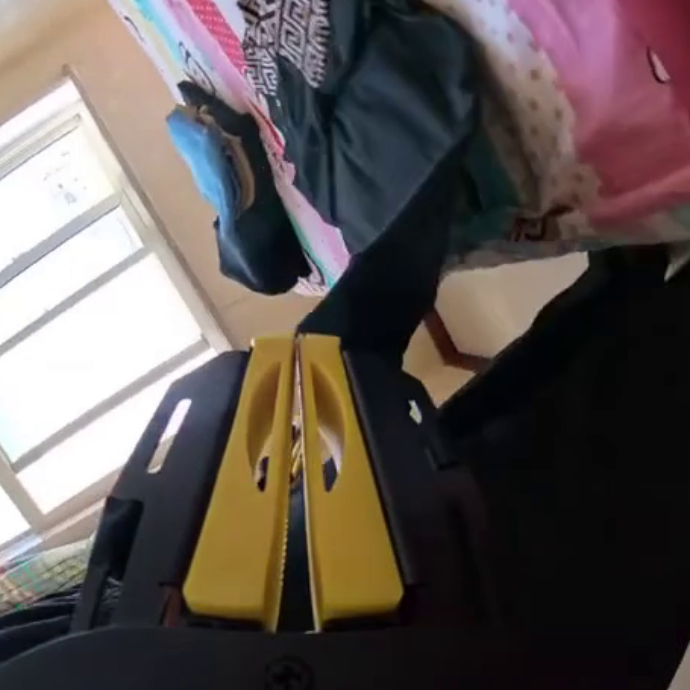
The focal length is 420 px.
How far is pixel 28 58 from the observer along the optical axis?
4.372 ft

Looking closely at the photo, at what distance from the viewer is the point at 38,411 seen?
71.70 inches

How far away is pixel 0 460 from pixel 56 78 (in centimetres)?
199.3

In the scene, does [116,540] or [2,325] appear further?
[2,325]

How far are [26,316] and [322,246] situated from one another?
1.711 meters

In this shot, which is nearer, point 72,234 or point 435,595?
point 435,595

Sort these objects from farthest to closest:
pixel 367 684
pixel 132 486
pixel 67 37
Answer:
pixel 67 37 → pixel 132 486 → pixel 367 684

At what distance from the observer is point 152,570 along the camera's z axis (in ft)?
0.191

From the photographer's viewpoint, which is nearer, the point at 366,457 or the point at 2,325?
the point at 366,457

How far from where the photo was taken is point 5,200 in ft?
5.296

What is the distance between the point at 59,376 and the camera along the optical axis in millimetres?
1820

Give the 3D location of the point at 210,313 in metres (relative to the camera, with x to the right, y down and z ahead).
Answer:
(-0.616, -0.148, 1.877)

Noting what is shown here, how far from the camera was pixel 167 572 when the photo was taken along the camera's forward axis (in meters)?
0.058

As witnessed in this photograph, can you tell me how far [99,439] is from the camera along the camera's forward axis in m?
1.910

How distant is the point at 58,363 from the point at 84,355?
15.0cm

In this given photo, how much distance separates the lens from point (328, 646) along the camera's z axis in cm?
4.7

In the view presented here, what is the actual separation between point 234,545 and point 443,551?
0.036 m

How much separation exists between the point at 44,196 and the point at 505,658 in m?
2.328

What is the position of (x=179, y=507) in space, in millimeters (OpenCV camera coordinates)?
(-29, 29, 69)

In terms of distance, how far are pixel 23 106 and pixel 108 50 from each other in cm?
46.5

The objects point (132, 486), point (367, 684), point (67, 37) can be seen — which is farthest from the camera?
point (67, 37)

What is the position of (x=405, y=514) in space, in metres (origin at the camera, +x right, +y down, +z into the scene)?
(0.011, 0.030, 0.073)

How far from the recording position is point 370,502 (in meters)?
0.075
